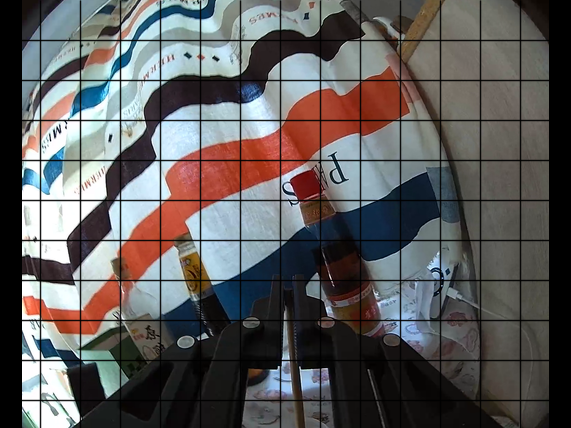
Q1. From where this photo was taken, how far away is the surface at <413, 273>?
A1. roughly 22.1 cm

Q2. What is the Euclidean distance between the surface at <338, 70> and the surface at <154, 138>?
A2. roughly 25.9 cm

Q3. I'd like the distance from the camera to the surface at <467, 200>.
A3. roughly 17.5 cm

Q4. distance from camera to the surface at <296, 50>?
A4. roughly 21.6 cm

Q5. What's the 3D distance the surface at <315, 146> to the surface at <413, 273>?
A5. roughly 19.6 cm

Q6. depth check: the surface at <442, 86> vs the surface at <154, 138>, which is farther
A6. the surface at <154, 138>

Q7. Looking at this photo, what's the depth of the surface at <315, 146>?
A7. roughly 23.7 cm

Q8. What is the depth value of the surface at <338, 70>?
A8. roughly 23.5 cm

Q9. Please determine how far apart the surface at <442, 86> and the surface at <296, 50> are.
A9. roughly 18.2 cm

